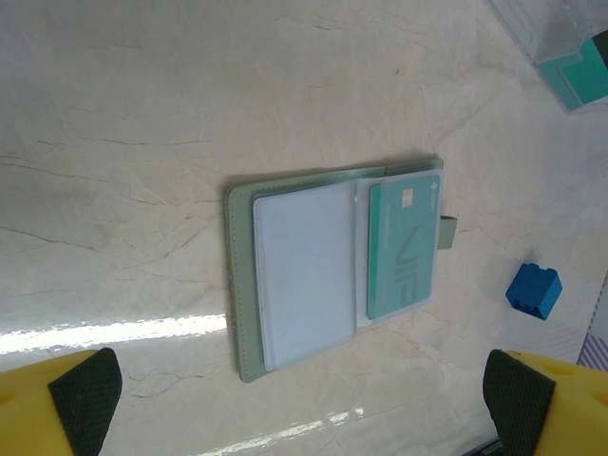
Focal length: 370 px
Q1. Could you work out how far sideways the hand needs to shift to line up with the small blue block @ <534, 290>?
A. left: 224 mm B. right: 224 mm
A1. B.

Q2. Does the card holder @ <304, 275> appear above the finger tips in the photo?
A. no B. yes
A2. B.

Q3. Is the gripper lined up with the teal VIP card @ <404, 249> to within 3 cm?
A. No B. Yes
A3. A.

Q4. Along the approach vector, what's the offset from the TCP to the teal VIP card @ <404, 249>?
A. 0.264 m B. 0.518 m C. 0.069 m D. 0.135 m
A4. D.

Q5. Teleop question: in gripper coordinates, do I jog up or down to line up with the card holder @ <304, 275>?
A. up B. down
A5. B.

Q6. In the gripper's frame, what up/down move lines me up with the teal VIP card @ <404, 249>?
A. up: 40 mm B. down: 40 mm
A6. B.

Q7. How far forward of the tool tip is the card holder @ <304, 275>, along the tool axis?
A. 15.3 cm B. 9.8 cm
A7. B.

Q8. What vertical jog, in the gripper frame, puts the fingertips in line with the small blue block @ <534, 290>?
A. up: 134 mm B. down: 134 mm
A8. B.

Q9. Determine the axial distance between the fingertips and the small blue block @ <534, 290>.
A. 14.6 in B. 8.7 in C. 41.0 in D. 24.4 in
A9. B.

